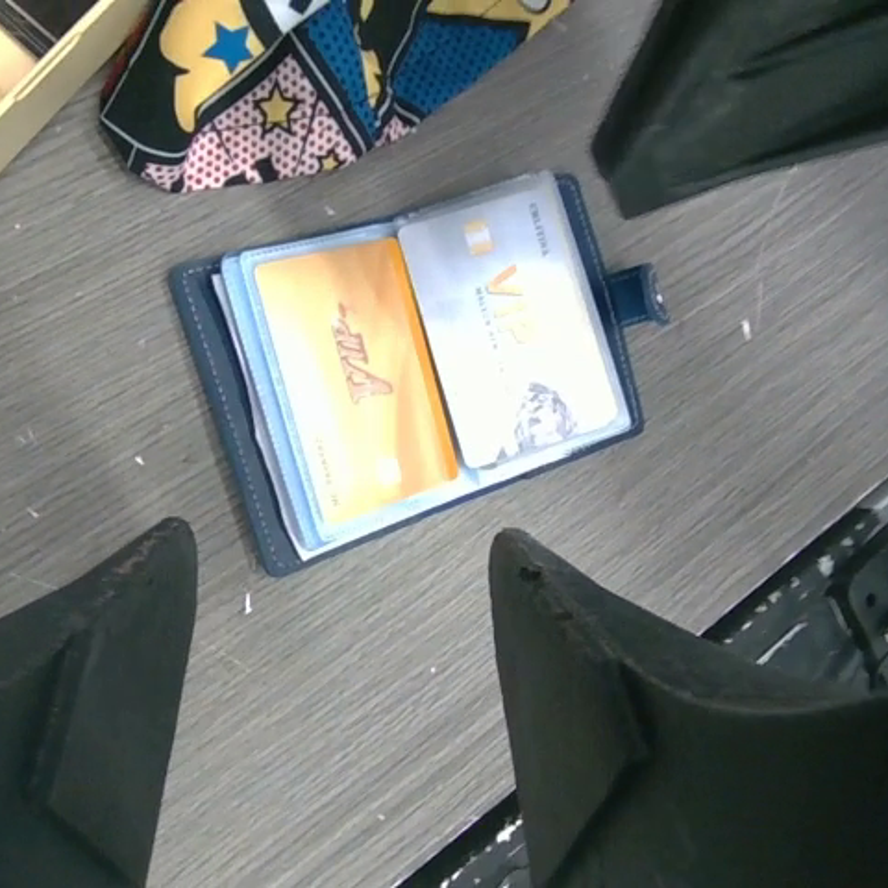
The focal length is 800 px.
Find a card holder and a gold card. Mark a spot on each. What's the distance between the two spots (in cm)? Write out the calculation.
Card holder: at (628, 296), depth ~ 30.0 cm
Gold card: at (367, 415), depth ~ 26.3 cm
Difference in the image plane ~ 10.9 cm
Depth difference = 30.0 - 26.3 = 3.7 cm
Distance = sqrt(difference in the image plane**2 + depth difference**2) = sqrt(10.9**2 + 3.7**2) = 11.5 cm
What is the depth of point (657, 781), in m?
0.07
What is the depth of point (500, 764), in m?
0.29
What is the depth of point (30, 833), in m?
0.07
